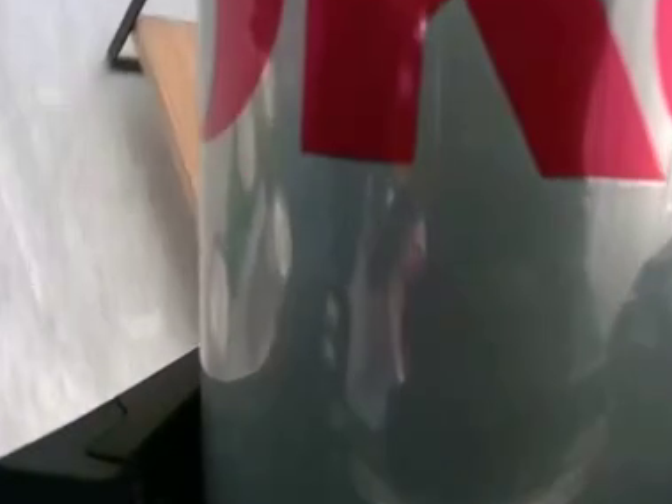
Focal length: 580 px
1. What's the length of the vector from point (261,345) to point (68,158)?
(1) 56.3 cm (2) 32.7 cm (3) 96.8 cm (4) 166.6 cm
2
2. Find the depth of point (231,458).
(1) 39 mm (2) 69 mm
2
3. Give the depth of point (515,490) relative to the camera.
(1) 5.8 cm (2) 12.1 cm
1
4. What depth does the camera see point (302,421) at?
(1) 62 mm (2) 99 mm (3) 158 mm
1
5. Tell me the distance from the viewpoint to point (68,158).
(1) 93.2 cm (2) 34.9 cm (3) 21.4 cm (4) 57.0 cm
2
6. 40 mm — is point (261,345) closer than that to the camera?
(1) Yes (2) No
2
